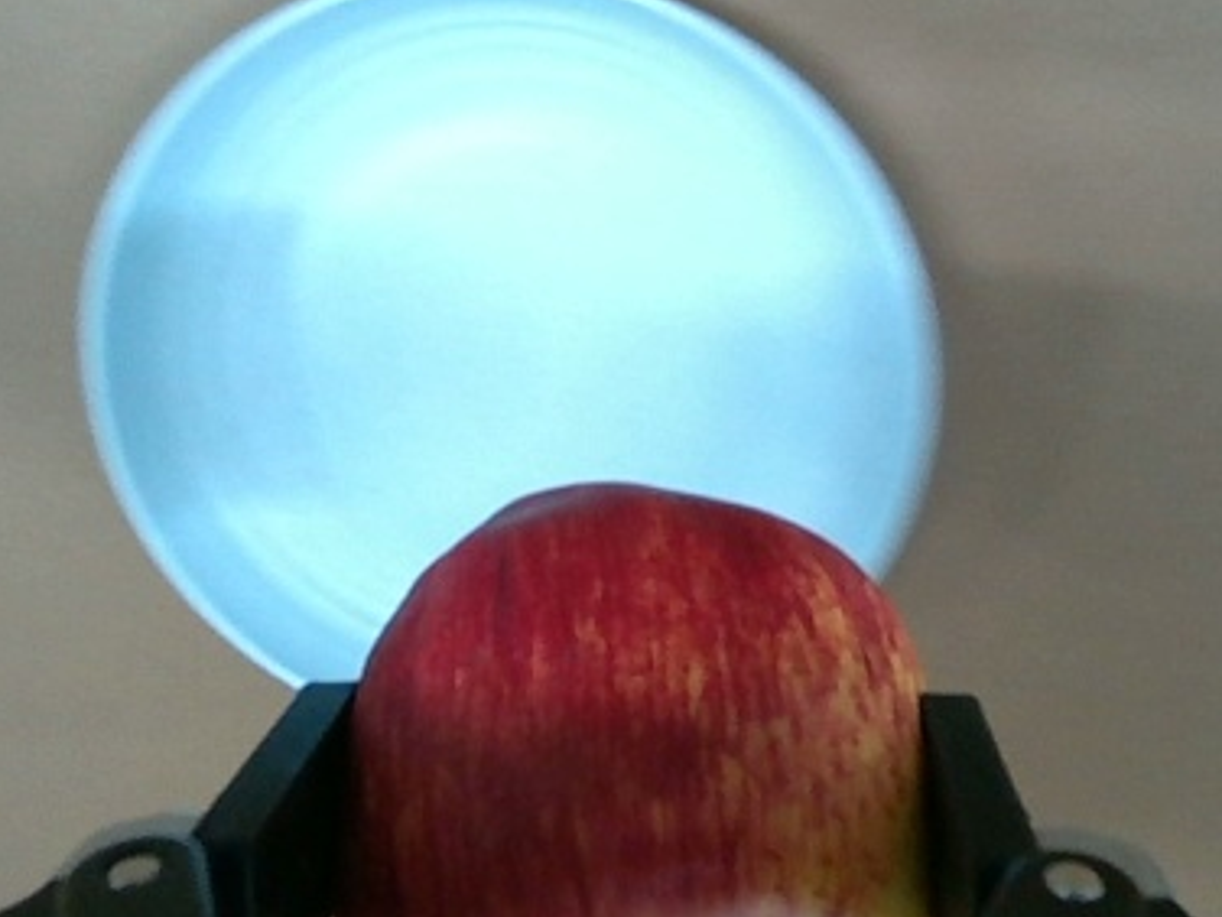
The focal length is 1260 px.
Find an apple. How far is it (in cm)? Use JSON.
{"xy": [632, 843], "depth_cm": 11.5}
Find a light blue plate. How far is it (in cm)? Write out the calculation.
Pixel: (482, 235)
Edge pixels: (86, 380), (906, 219)
Size in pixels = √((906 − 86)² + (380 − 219)²) = 836 px
Physical size ≈ 19.5 cm
Depth = focal length × physical size ÷ size in pixels = 1260 × 19.5 ÷ 836 = 29.4 cm
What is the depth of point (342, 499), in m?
0.329
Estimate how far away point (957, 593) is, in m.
0.343
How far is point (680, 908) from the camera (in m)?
0.116
